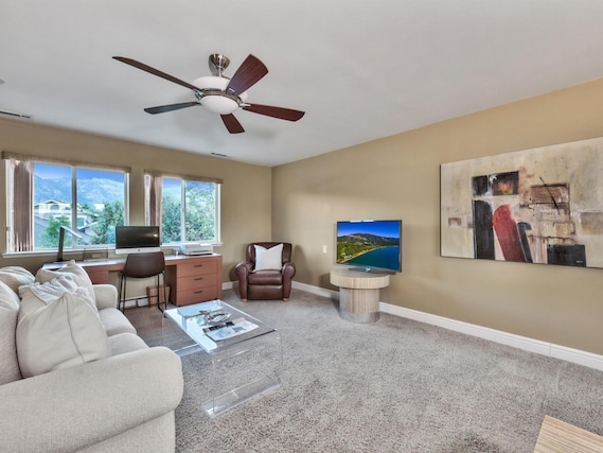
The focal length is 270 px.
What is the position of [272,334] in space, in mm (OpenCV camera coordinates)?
(-227, 875, 2204)

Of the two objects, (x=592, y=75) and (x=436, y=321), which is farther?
(x=436, y=321)

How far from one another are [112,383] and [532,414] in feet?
8.01

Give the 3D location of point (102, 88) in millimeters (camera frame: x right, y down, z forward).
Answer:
(-1819, -1264, 2559)

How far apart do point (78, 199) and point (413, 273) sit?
4.68 m

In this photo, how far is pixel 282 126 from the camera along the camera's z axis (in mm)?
3440

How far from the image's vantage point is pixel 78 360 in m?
1.21

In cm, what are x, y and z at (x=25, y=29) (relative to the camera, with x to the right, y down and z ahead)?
(-178, -128, 183)

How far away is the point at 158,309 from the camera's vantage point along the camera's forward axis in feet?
13.3

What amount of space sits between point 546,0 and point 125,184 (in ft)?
16.2

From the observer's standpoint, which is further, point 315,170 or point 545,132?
point 315,170

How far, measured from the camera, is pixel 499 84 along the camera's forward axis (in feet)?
7.63

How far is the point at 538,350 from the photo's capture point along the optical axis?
2.49 m

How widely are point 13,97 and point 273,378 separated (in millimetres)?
3642

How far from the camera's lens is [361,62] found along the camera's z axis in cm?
208

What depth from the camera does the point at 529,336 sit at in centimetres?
255

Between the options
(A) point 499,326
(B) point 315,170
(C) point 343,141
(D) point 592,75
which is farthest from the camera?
(B) point 315,170

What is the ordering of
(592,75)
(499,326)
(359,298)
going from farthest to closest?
1. (359,298)
2. (499,326)
3. (592,75)

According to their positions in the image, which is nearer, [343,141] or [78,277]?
[78,277]

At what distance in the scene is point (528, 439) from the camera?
5.00 ft

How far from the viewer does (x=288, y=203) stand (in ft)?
17.7

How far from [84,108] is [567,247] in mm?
4974

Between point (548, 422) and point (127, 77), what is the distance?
3.51 metres
